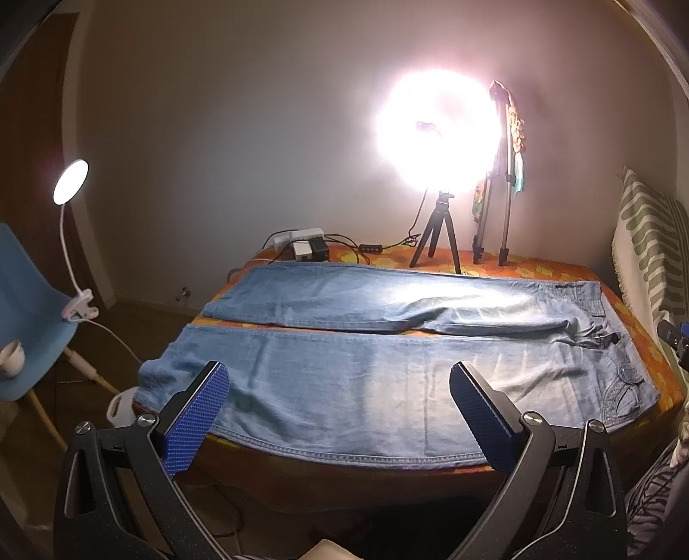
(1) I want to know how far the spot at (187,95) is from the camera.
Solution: 59.1 cm
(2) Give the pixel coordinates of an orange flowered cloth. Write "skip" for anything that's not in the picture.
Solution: (560,269)
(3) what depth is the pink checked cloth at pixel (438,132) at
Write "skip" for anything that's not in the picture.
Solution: skip
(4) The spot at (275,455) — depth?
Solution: 24.8 cm
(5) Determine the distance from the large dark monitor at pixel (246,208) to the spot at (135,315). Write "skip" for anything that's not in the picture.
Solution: skip
